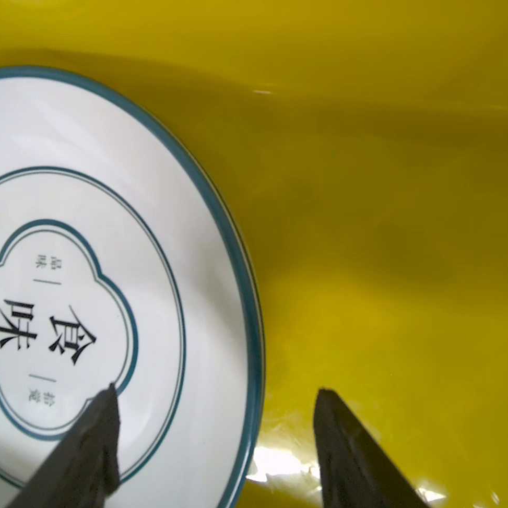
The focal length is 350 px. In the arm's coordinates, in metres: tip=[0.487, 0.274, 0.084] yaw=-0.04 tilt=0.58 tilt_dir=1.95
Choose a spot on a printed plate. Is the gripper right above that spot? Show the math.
Printed plate: pixel (46, 288)
Going straight down, the gripper lands at: (230, 367)
Offset right in the image ~ -0.085 m
Offset up in the image ~ 0.020 m
Image right, in the arm's axes = (cos(yaw), sin(yaw)) = (cos(-0.04), sin(-0.04)) = (0.999, -0.040)
Image up, in the arm's axes = (-sin(yaw), cos(yaw)) = (0.040, 0.999)
Move = offset right * image right + offset up * image up = -0.085 * (0.999, -0.040) + 0.020 * (0.040, 0.999) = (-0.084, 0.023) m
Goal = tip + move = (0.487, 0.274) + (-0.084, 0.023) = (0.403, 0.297) m
Length of the move = sqrt((-0.084)**2 + 0.023**2) = 0.087 m
Lined up (within 0.02 m)? 0.087 >= 0.02, so no
